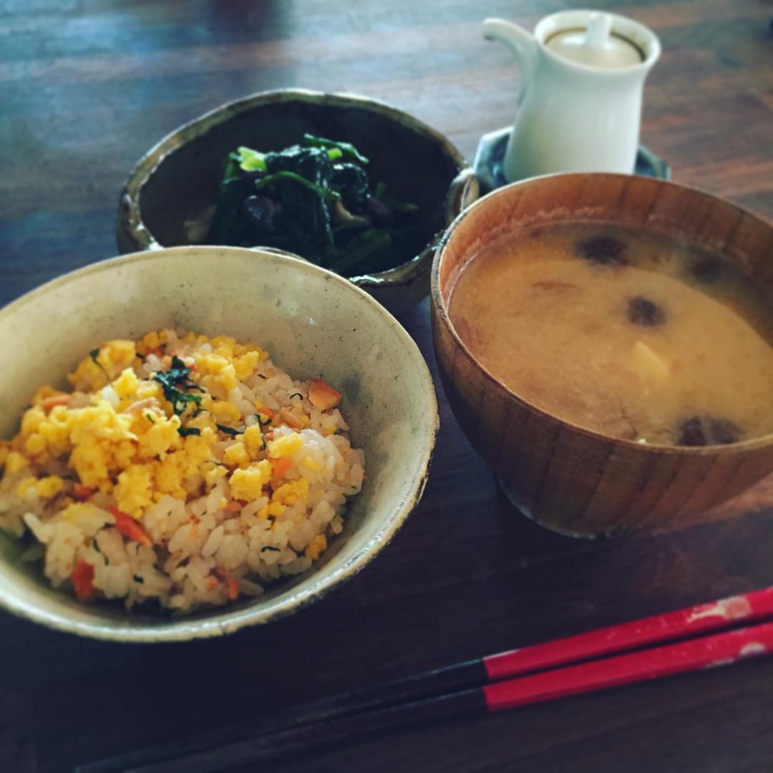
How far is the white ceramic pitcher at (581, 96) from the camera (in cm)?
43.8
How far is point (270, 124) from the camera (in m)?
0.432
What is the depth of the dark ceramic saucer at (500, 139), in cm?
47.8
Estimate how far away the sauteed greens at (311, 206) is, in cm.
41.0
